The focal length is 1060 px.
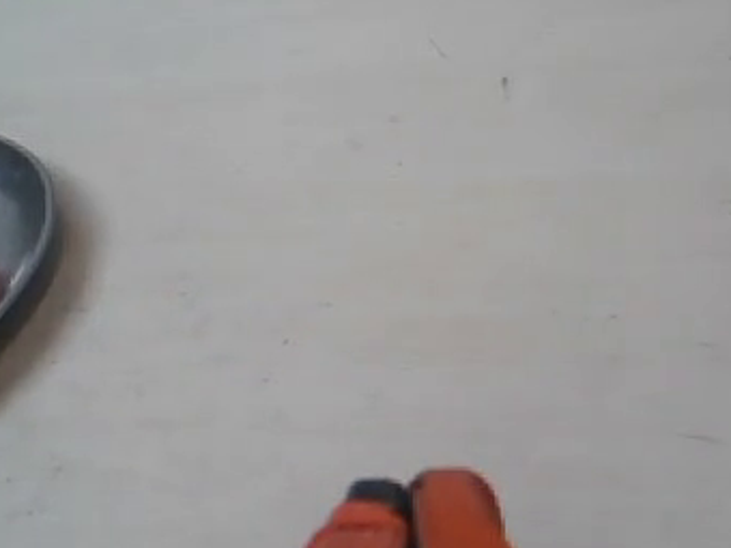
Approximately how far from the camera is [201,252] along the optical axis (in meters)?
0.467

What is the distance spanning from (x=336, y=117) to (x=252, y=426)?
20.9cm

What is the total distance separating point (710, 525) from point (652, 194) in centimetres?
16.6

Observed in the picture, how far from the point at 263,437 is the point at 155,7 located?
406mm

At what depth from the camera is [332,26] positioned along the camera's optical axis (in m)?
0.618

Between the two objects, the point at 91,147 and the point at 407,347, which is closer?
the point at 407,347

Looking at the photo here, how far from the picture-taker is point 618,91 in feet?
1.645

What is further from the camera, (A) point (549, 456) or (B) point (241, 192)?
(B) point (241, 192)

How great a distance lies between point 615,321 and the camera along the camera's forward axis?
38.0 centimetres

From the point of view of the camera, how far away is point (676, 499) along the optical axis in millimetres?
316

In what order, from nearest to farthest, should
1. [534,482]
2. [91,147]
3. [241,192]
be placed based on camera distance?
1. [534,482]
2. [241,192]
3. [91,147]

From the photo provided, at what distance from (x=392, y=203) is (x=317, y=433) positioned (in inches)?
5.31

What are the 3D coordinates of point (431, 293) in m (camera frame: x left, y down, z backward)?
(-0.026, 0.008, -0.413)

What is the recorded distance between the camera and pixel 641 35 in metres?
0.537

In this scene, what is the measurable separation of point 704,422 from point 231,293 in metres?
0.198

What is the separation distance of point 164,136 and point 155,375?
0.606ft

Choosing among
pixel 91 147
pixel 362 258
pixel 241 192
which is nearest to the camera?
pixel 362 258

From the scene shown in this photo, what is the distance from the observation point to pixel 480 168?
47.3 centimetres

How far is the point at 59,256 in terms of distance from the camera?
0.486 metres

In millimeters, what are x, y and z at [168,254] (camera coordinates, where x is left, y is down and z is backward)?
(86, -9, -471)

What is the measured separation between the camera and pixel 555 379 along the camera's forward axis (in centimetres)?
36.4

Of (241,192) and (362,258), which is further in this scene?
(241,192)

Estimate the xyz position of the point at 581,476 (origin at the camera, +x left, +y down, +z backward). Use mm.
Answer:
(-68, 64, -330)
